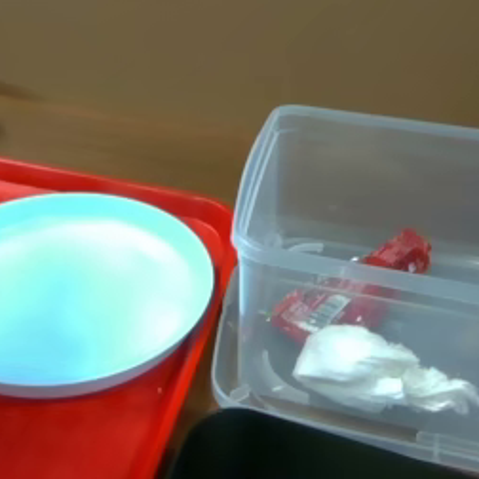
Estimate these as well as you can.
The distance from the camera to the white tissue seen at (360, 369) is 0.295 metres.
